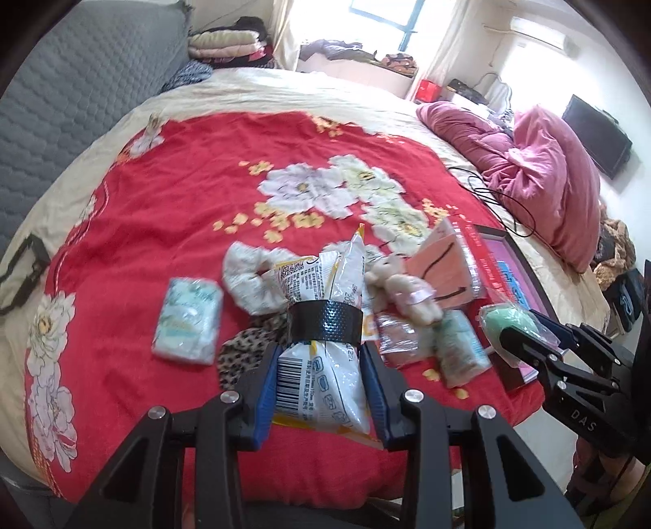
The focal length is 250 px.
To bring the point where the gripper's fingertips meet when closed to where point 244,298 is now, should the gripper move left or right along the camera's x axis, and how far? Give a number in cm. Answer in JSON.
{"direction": "left", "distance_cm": 7.3}

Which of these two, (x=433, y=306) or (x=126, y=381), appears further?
(x=433, y=306)

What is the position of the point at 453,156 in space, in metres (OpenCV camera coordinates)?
(0.512, -0.502, 0.792)

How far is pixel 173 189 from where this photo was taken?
0.326 m

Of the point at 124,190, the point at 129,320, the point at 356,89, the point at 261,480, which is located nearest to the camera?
the point at 261,480

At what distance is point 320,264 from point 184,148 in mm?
480

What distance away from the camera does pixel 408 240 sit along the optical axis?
0.367 m

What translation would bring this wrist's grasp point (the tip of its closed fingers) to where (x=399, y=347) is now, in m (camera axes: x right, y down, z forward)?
(0.076, 0.028, 0.105)

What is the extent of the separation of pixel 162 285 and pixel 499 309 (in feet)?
1.054

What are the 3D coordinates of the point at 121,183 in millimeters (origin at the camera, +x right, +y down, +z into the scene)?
(-365, -183, 314)

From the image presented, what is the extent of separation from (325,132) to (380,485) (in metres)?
0.683

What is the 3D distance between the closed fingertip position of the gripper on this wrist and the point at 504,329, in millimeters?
134

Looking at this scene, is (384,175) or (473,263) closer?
(473,263)

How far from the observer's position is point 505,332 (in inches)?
5.70

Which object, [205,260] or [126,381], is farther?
[205,260]

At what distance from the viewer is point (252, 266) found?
0.251 metres

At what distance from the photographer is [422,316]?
0.241m

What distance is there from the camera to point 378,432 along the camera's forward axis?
7.4 cm

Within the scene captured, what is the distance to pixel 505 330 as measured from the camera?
145mm

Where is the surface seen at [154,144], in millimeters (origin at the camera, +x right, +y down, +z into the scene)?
(-374, -310, 393)

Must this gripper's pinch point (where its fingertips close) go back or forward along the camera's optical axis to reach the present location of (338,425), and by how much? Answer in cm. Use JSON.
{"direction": "back", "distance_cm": 3.9}

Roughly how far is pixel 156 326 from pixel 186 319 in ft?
0.151

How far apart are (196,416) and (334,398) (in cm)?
5.3

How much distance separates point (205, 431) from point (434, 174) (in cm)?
71.5

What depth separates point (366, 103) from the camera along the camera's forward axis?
958 millimetres

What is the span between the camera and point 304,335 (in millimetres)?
109

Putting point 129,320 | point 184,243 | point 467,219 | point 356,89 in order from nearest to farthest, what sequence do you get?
point 129,320 < point 184,243 < point 467,219 < point 356,89
